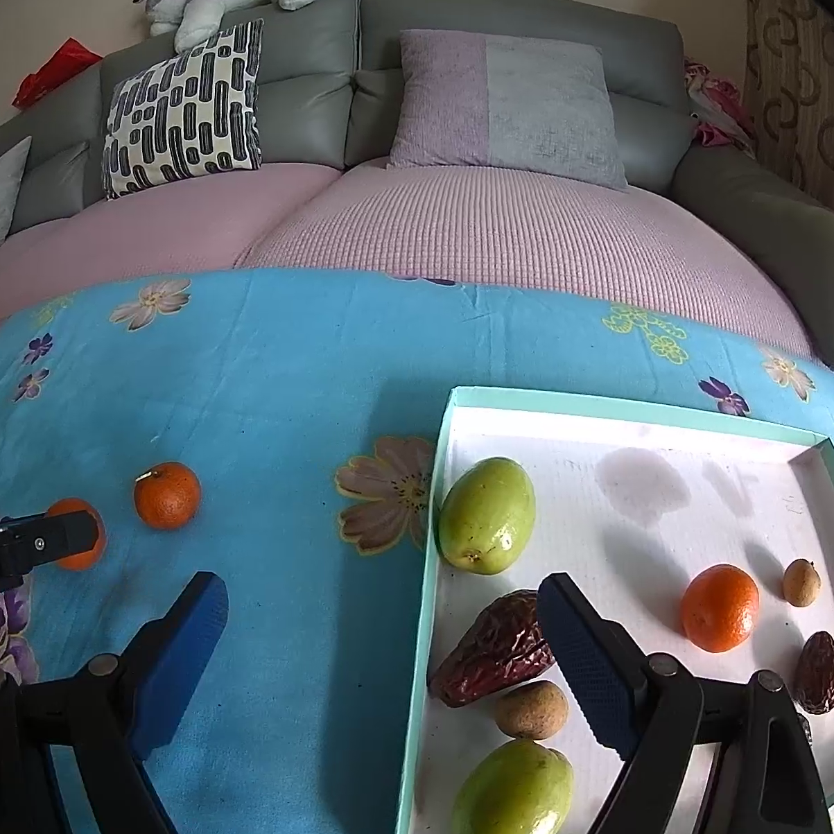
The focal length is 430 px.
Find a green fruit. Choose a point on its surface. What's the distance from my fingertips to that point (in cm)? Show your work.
Where the fingertips would meet: pixel (382, 578), depth ≈ 12.9 cm
Green fruit: pixel (486, 518), depth ≈ 15.7 cm
Ahead = object depth − fingertip depth = 15.7 − 12.9 = 2.8 cm
Right of the fingertips ≈ 4.0 cm
Down from the fingertips ≈ -1.5 cm
Total distance = √(ahead² + right² + down²) = √(2.8² + 4.0² + (-1.5)²) = 5.1 cm
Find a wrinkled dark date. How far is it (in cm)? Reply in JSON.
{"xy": [505, 649], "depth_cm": 13.4}
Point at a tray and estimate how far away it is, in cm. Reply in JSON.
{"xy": [648, 496], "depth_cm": 19.4}
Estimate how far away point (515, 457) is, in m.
0.214
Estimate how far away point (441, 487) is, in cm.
18.4
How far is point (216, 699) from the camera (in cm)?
14.8
